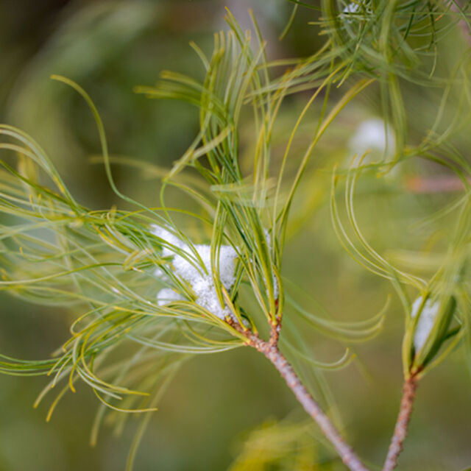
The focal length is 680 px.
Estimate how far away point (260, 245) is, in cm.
23.3
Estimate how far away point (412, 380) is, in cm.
23.4
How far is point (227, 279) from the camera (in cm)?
25.2
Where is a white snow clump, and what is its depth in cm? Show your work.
Location: (197, 272)
Opposite edges: (151, 229), (230, 313)
Size in pixels = sqrt((230 - 151)^2 + (313 - 229)^2) = 115 px
Actual size: about 4.3 cm
Distance from the camera = focal length * actual size / size in pixels = 680 * 4.3 / 115 = 25.4 cm
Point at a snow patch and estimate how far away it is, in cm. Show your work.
Location: (424, 320)
Opposite edges: (417, 351), (427, 299)
Size in pixels = sqrt((427 - 417)^2 + (351 - 299)^2) = 53 px
Actual size: about 1.9 cm
Distance from the camera = focal length * actual size / size in pixels = 680 * 1.9 / 53 = 24.4 cm
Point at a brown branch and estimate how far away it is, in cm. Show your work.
Location: (402, 422)
Opposite edges: (388, 470), (414, 374)
Size in pixels = sqrt((414 - 388)^2 + (470 - 374)^2) = 99 px
Actual size: about 3.3 cm
Distance from the camera = focal length * actual size / size in pixels = 680 * 3.3 / 99 = 22.7 cm
